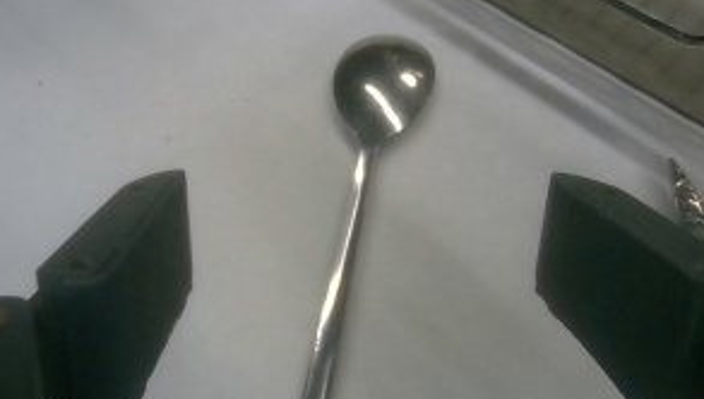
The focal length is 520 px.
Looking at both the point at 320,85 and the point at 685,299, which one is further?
the point at 320,85

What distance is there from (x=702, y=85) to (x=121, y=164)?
200 millimetres

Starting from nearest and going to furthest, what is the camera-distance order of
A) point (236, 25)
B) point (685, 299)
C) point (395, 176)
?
point (685, 299)
point (395, 176)
point (236, 25)

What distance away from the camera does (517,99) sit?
0.193m

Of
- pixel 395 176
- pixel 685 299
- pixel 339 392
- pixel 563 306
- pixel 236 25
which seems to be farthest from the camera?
pixel 236 25

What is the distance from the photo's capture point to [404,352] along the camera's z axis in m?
0.164

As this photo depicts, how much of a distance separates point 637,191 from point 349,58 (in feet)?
0.362

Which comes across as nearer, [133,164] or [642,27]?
[642,27]

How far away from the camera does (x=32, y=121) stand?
0.660ft

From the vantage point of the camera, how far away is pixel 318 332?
0.166 m

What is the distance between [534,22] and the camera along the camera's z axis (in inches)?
7.78

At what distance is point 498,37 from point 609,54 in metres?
0.039

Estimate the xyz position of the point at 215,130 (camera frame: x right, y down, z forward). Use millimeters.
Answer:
(-52, -26, 195)

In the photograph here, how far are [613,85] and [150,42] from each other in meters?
0.183

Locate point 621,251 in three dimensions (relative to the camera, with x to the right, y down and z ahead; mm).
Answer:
(40, 8, 82)

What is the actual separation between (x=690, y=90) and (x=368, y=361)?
5.32 inches

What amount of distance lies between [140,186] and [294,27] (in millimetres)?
141

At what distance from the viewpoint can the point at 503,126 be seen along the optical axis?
18.9cm

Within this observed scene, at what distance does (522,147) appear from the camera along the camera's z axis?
0.610 feet

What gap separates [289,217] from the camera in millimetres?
181

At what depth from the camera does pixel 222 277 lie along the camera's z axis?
0.175m

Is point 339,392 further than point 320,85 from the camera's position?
No

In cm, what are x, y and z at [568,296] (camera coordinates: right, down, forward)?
(3.8, 1.7, 9.6)
